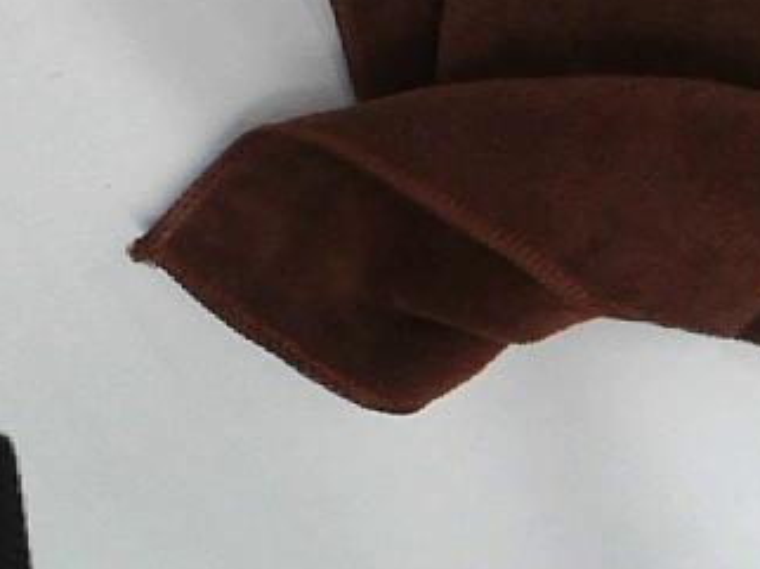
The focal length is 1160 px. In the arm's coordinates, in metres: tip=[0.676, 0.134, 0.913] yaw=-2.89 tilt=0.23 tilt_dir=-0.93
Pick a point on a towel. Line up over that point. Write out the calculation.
Towel: pixel (435, 270)
Where the gripper would land: (453, 232)
Offset right in the image ≈ -0.005 m
Offset up in the image ≈ -0.011 m
Image right, in the arm's axes = (cos(yaw), sin(yaw)) = (cos(-2.89), sin(-2.89)) = (-0.969, -0.249)
Image up, in the arm's axes = (-sin(yaw), cos(yaw)) = (0.249, -0.969)
Move = offset right * image right + offset up * image up = -0.005 * (-0.969, -0.249) + (-0.011) * (0.249, -0.969) = (0.002, 0.012) m
Target = tip + move = (0.676, 0.134) + (0.002, 0.012) = (0.678, 0.146) m
Distance to move = sqrt(0.002^2 + 0.012^2) = 0.012 m
Lined up before moving (within 0.02 m)? 0.012 < 0.02, so yes
